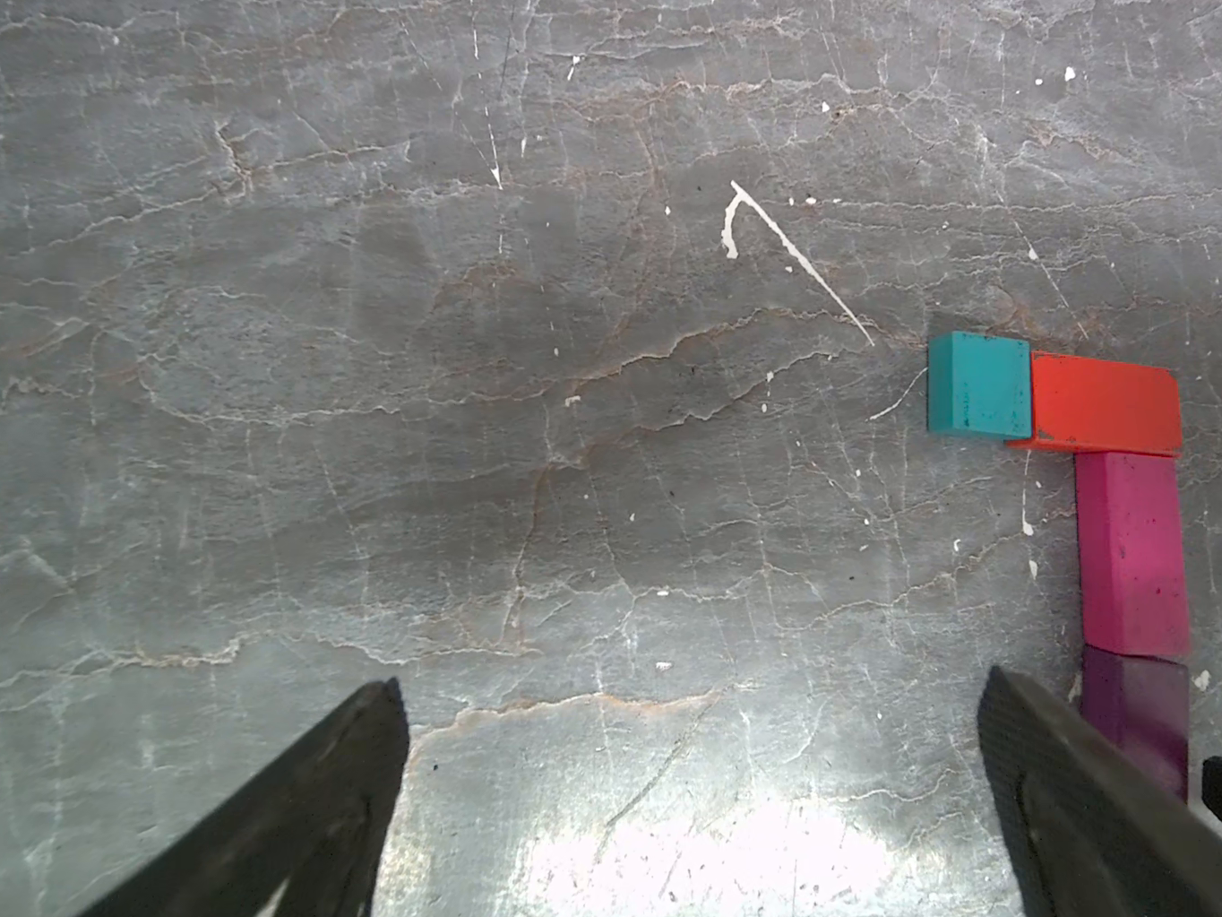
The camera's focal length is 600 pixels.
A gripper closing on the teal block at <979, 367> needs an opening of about 3 centimeters.
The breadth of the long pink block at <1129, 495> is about 3 centimeters.
